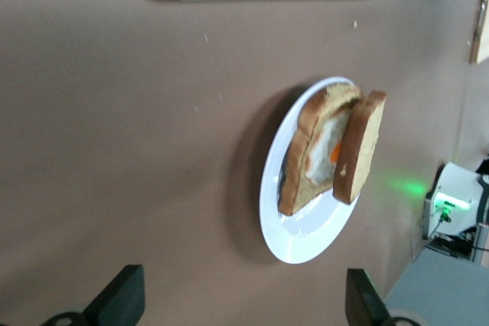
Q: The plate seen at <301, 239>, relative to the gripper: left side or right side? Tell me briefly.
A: From what I can see, right.
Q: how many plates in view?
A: Just one
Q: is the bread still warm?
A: Can't tell from a photo
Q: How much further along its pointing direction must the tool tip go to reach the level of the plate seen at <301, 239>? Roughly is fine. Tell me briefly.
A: Around 0.24 m to go.
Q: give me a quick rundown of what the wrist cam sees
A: A white plate with bread and a white and orange filling sits on a brown surface. Two dark gripper fingers show at the bottom edge. On the right there's a white device with a green light and some cables.
